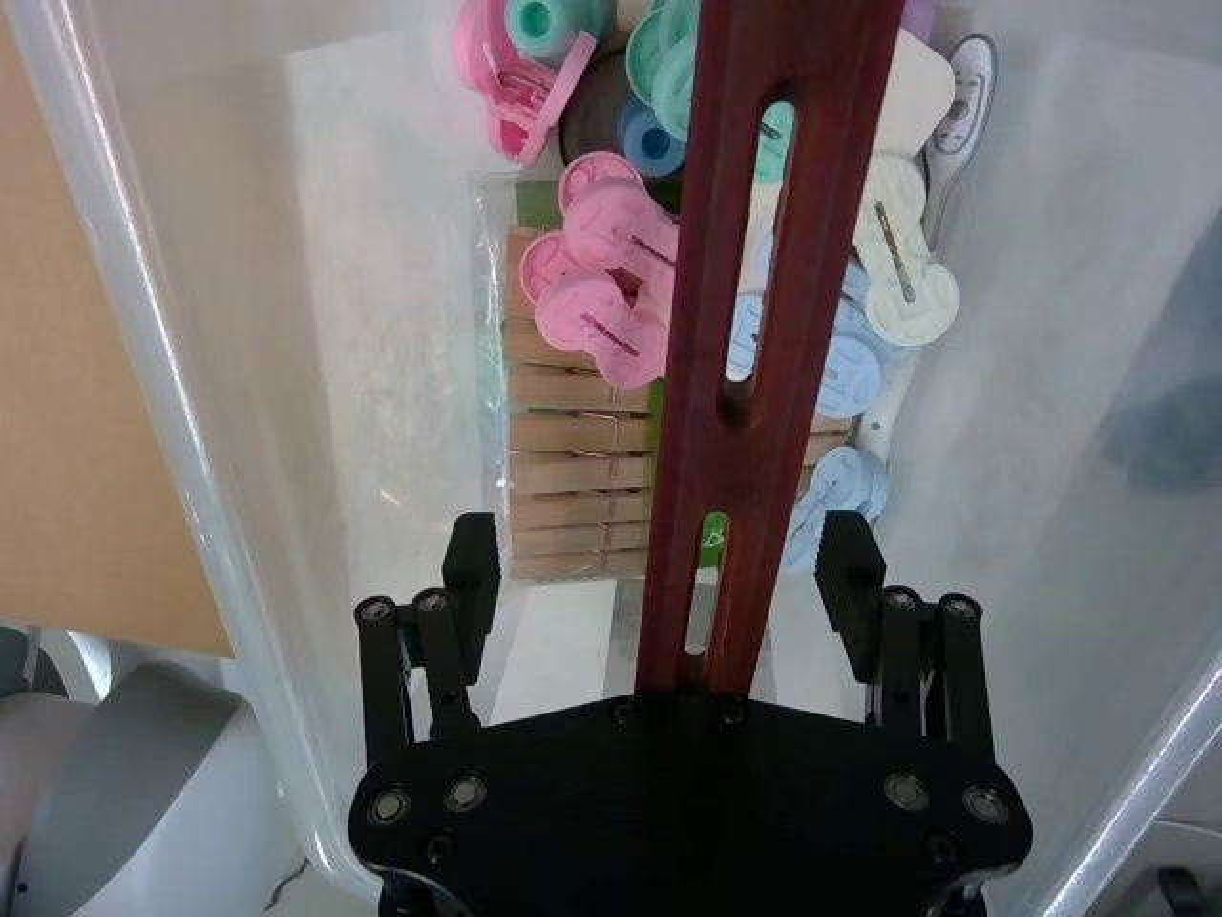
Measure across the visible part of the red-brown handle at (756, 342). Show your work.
Actual size ≈ 2.0 cm
Endpoints: (670, 334), (826, 350)
Size in the image = √((826 − 670)² + (350 − 334)²) = 157 px
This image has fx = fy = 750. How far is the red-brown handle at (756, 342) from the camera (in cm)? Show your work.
Depth = focal length × actual size ÷ size in the image = 750 × 2.0 ÷ 157 = 9.6 cm
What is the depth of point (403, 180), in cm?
22.8
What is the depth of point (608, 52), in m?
0.21
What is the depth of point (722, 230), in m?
0.09
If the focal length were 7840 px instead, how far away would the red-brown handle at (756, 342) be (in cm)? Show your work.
Depth = focal length × actual size ÷ size in the image = 7840 × 2.0 ÷ 157 = 99.9 cm
